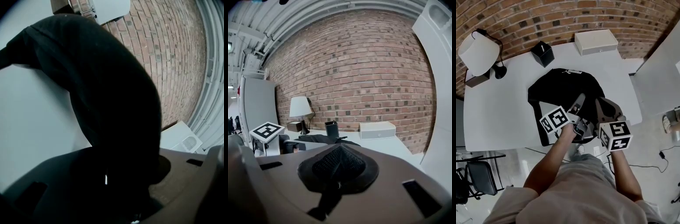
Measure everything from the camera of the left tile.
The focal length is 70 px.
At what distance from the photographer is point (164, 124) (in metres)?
0.886

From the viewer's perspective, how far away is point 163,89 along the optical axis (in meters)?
0.526

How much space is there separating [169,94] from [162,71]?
297 mm

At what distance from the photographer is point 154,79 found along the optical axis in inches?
18.50

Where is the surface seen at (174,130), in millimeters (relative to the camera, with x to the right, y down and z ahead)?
(1028, 311, 804)

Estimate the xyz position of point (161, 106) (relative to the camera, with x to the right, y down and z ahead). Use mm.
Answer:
(584, -70, 654)

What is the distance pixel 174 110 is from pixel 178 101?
159mm

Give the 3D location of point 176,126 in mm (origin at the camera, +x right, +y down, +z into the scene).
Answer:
(1104, 255, 832)

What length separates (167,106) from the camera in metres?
0.672

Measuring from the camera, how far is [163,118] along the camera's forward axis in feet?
2.629

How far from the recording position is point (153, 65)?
39.8 centimetres

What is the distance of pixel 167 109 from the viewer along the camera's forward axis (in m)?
0.709

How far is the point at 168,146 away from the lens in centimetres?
69.0

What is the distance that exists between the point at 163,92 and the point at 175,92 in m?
0.212

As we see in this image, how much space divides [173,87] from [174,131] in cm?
75.0

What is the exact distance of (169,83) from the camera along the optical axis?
49.3cm
